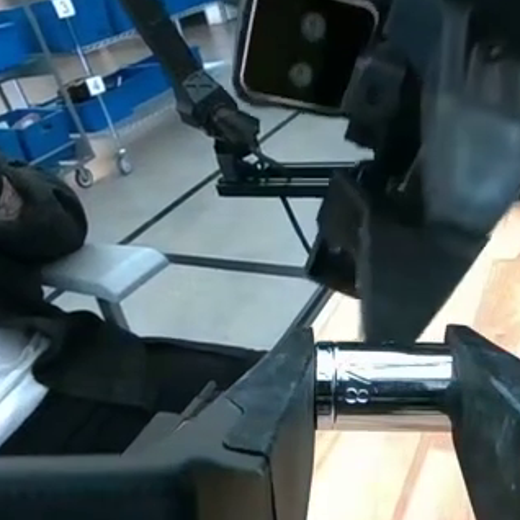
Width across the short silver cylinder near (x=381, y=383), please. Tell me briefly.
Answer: To grasp the short silver cylinder near (x=381, y=383), the gripper must open about 1.5 centimetres.
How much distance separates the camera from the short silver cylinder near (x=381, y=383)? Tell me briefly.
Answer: In this image, the depth of the short silver cylinder near (x=381, y=383) is roughly 9.2 centimetres.
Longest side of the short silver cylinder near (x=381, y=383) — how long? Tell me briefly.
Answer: The length of the short silver cylinder near (x=381, y=383) is about 2.3 centimetres.
